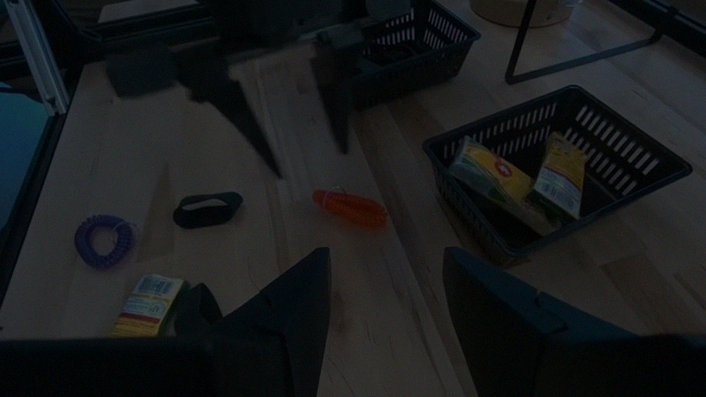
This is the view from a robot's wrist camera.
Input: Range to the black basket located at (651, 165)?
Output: approx. 26.7 cm
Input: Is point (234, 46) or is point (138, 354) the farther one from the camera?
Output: point (234, 46)
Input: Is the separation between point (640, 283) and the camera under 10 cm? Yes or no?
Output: no
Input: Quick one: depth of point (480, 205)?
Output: approx. 29.2 cm
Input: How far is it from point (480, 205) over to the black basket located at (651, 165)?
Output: approx. 12.7 cm
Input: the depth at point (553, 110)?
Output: approx. 31.3 cm
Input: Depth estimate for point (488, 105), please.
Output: approx. 38.2 cm
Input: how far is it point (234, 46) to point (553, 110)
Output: approx. 26.5 cm
